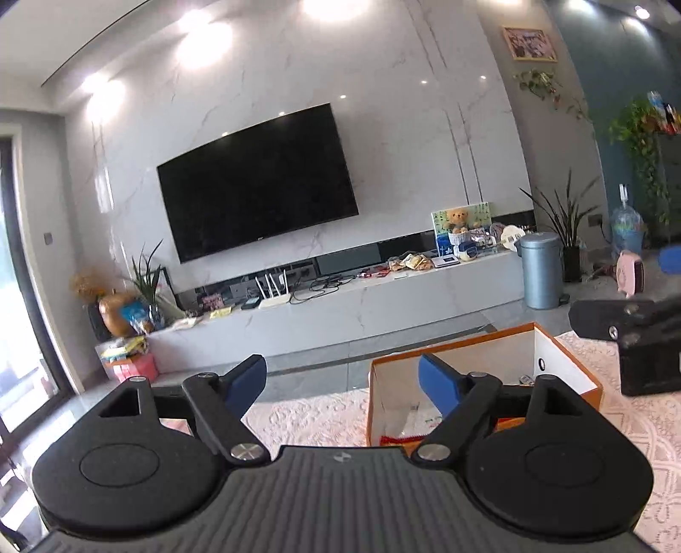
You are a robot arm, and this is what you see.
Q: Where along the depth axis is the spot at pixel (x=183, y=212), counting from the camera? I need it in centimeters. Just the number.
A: 178.8
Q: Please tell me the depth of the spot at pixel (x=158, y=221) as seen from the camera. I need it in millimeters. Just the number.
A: 1897
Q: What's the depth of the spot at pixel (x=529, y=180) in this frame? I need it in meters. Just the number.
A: 1.763
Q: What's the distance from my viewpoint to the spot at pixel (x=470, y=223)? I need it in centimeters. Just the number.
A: 181.6
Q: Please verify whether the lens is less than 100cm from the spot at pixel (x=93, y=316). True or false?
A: False
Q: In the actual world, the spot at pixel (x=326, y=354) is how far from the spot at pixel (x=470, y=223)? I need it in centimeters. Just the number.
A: 116.4
